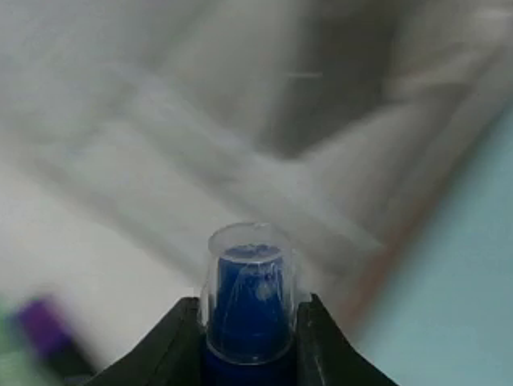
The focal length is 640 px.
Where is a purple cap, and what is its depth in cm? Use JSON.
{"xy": [47, 331], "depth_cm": 37.4}
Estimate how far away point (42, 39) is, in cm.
42.3
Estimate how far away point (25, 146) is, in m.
0.408
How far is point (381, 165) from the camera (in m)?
0.425
